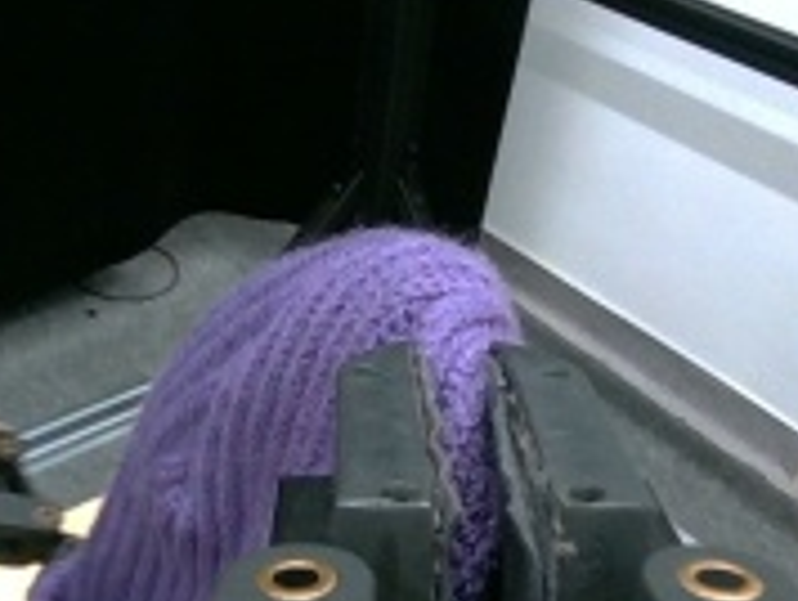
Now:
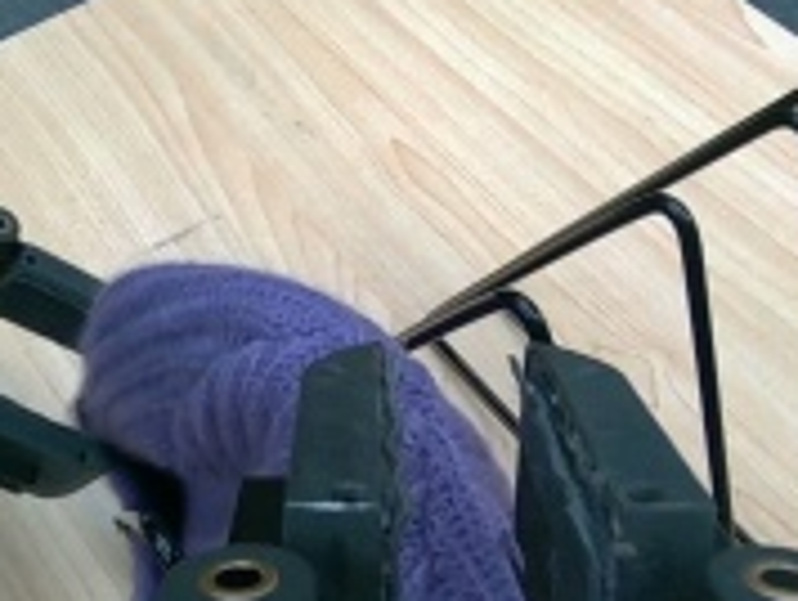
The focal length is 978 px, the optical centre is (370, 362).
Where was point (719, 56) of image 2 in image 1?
hidden
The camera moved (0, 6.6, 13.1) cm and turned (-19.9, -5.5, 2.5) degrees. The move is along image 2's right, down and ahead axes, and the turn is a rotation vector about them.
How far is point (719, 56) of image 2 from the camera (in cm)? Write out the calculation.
In image 1: hidden, so can't triangulate
Estimated depth ~ 43.0 cm
